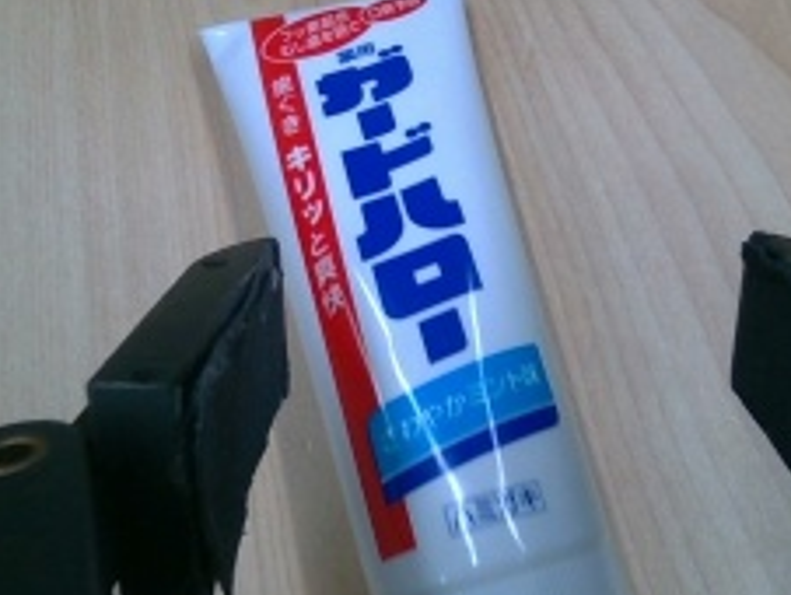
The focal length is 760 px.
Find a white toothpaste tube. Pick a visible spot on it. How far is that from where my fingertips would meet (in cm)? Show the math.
Where the fingertips would meet: at (510, 274), depth ≈ 11.2 cm
White toothpaste tube: at (351, 85), depth ≈ 15.5 cm
Forward = object depth - fingertip depth = 15.5 - 11.2 = 4.3 cm
Right of the fingertips ≈ -2.9 cm
Down from the fingertips ≈ -3.6 cm
Total distance = √(forward² + right² + down²) = √(4.3² + (-2.9)² + (-3.6)²) = 6.3 cm
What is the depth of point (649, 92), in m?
0.18
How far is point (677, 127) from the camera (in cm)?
18.1
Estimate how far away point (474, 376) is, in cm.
12.0
